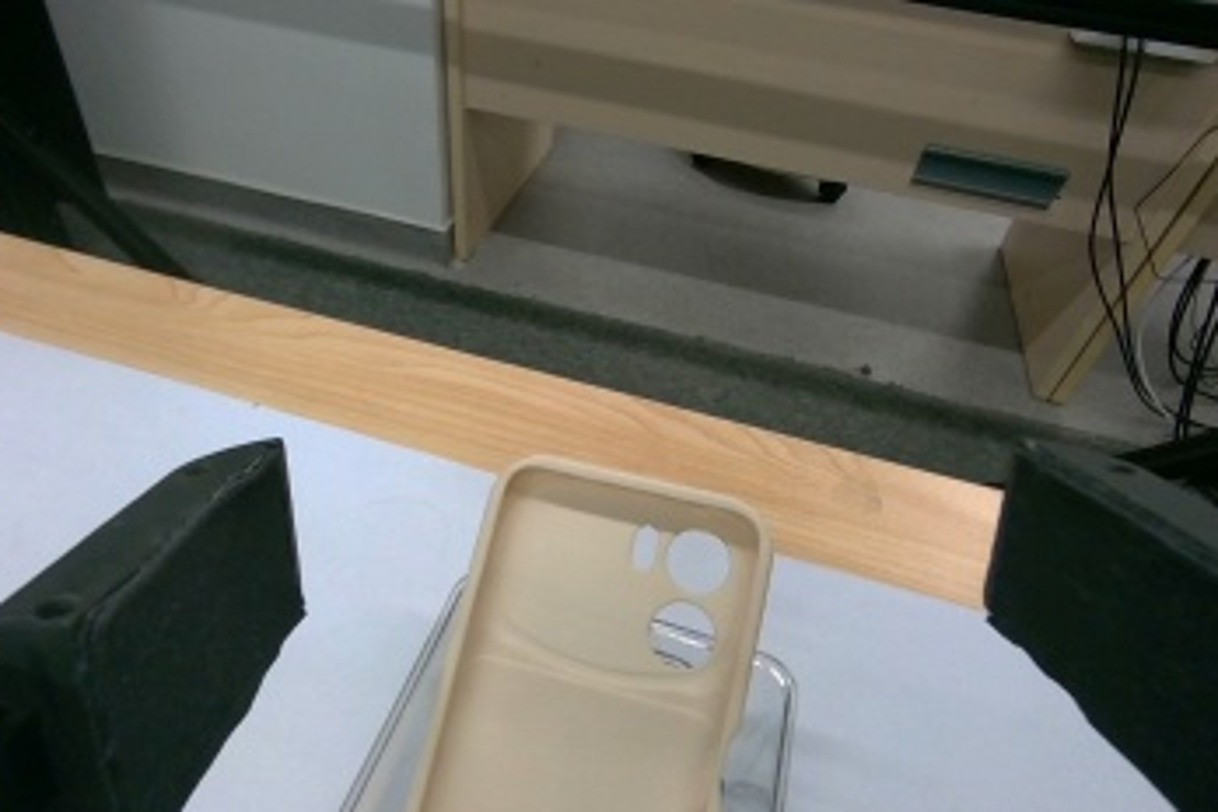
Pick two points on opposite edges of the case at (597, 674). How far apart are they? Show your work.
Actual size ≈ 7.9 cm
Edges: (453, 642), (740, 706)
Size in the image = √((740 - 453)² + (706 - 642)²) = 294 px
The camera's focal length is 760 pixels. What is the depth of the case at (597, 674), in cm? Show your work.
Distance from the camera = focal length × actual size / size in the image = 760 × 7.9 / 294 = 20.4 cm
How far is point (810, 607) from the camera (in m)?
0.309
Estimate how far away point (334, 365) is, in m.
0.428
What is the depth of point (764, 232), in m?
1.789
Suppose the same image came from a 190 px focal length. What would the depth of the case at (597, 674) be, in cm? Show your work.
Distance from the camera = focal length × actual size / size in the image = 190 × 7.9 / 294 = 5.1 cm
